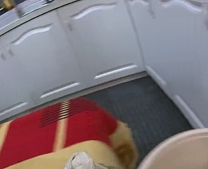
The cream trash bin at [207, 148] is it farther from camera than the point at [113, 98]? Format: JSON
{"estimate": false}
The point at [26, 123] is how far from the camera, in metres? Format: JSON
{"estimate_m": 0.34}
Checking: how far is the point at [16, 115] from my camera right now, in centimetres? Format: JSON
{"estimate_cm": 146}
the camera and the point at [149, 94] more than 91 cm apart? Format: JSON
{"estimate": true}
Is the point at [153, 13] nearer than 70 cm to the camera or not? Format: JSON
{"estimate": false}
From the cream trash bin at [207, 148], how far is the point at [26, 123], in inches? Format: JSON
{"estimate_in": 14}
